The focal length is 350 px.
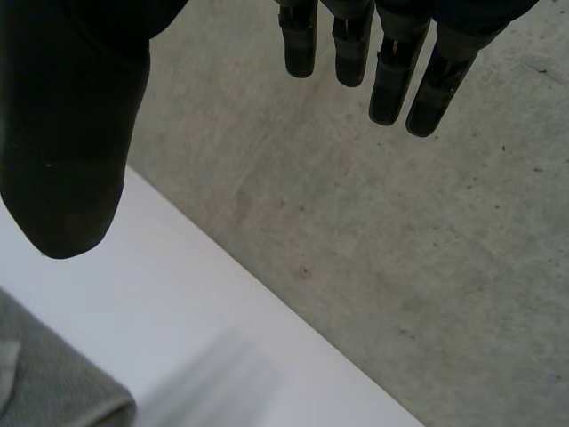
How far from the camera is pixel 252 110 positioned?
68.3cm

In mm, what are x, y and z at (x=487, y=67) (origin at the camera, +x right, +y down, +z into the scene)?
(323, -225, 543)

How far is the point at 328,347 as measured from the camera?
63.9cm

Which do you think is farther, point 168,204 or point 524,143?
point 168,204

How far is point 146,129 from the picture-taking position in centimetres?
77.0

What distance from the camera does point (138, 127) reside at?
2.550ft

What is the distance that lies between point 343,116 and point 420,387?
1.626ft

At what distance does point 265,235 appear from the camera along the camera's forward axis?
0.689 m

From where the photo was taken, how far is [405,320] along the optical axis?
0.609 m

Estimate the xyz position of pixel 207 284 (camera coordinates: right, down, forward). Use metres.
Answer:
(-0.123, 0.123, 0.585)

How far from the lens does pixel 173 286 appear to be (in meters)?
0.538

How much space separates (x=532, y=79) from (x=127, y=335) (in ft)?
2.209

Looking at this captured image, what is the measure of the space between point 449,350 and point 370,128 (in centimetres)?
40.1

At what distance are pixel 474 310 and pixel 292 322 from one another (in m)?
0.307

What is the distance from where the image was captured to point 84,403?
27.7 centimetres

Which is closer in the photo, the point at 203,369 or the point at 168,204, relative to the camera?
the point at 203,369

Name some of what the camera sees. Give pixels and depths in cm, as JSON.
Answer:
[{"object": "tabletop", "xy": [223, 338], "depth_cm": 51.2}, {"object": "wall", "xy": [400, 223], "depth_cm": 60.2}, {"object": "towel", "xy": [53, 383], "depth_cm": 28.0}]

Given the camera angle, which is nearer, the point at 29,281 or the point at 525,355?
the point at 29,281
